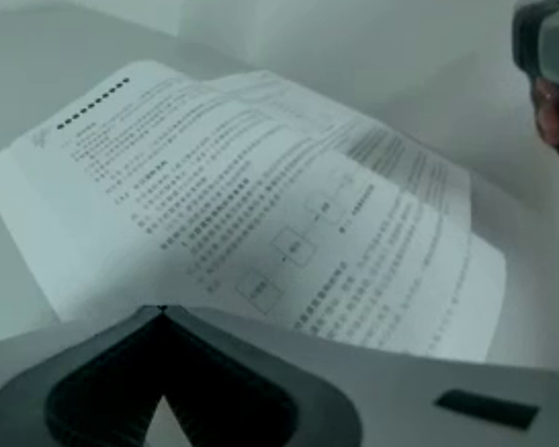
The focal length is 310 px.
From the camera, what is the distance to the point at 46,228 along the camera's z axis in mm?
123

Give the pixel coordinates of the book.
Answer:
[263, 210]

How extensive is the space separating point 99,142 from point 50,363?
135mm

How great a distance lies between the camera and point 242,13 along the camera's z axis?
0.562 metres

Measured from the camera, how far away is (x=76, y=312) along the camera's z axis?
0.369ft

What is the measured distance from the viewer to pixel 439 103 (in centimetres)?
58.1

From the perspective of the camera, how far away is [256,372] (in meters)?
0.073

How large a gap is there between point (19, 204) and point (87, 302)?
0.071m

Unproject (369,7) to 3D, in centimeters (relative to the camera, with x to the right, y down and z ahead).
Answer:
(20.1, -39.4, 53.2)

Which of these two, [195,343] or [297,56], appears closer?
[195,343]

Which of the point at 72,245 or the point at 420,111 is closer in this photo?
the point at 72,245

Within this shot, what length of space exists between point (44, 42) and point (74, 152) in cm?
32.7

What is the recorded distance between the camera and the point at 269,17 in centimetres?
61.1

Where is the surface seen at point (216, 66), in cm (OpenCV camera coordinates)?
(-7.4, -20.6, 37.2)

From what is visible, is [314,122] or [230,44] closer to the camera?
[314,122]

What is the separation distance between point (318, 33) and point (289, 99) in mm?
370

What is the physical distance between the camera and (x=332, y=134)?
29.9 cm

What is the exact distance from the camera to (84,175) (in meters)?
0.141
